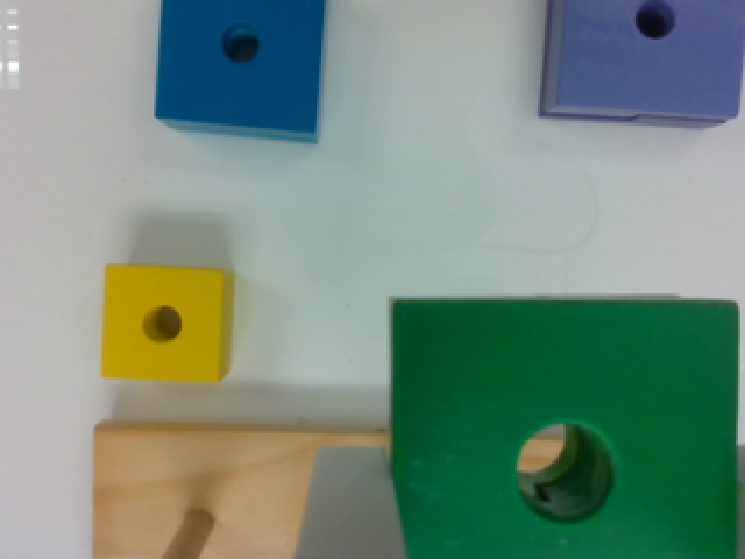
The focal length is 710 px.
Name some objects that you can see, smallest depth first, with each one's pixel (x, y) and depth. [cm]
- blue block: [224, 66], 30.0 cm
- blue block: [648, 61], 30.5 cm
- wooden peg board: [254, 483], 32.1 cm
- yellow block: [161, 324], 32.3 cm

